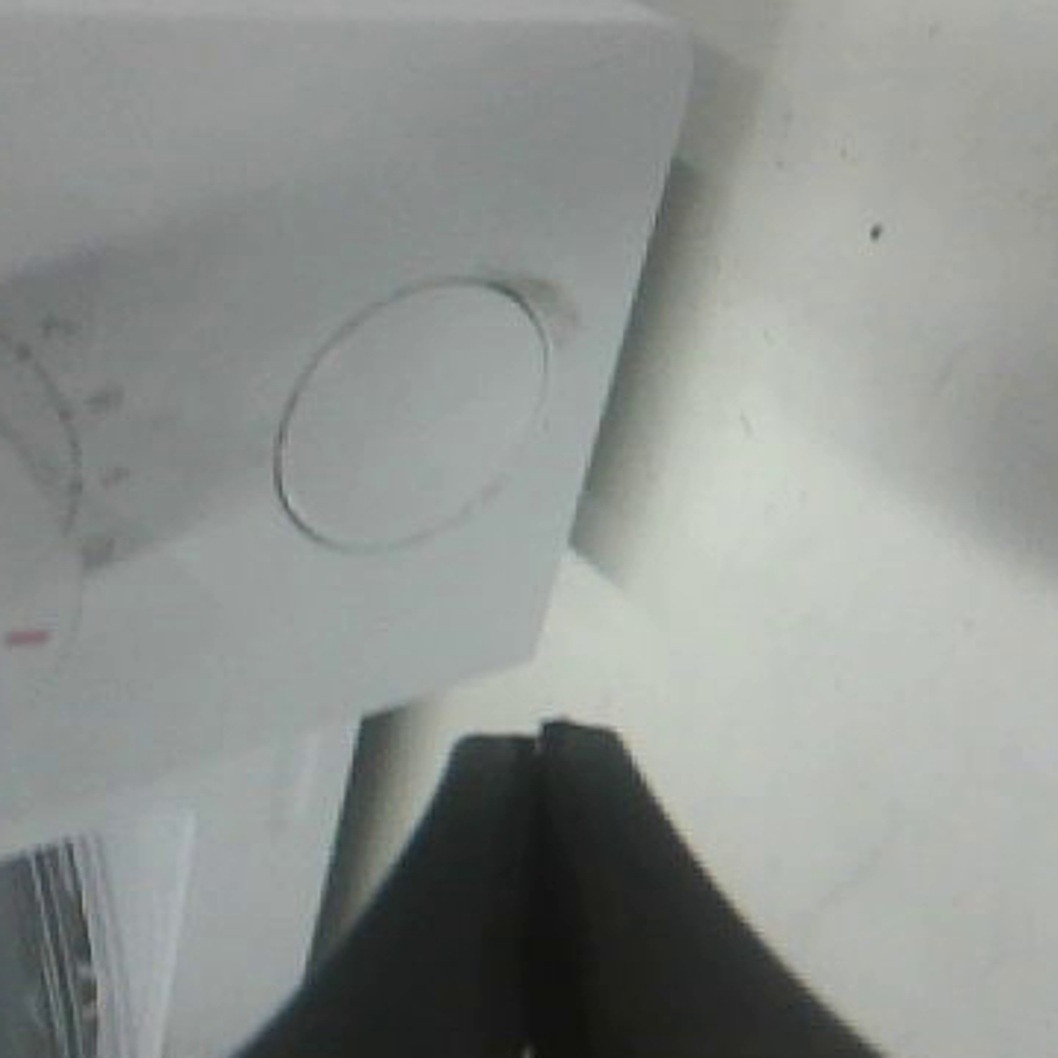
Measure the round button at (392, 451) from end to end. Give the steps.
Physical size ~ 3.4 cm
Edges: (343, 544), (483, 282)
Size in the image = sqrt((483 - 343)**2 + (544 - 282)**2) = 297 px
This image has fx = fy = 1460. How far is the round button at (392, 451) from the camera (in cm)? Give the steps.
Distance from the camera = focal length * physical size / size in the image = 1460 * 3.4 / 297 = 16.7 cm
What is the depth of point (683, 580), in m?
0.200
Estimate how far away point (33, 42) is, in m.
0.116
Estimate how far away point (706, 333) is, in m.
0.189
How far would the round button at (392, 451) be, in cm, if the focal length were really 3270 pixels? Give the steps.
Distance from the camera = focal length * physical size / size in the image = 3270 * 3.4 / 297 = 37.4 cm
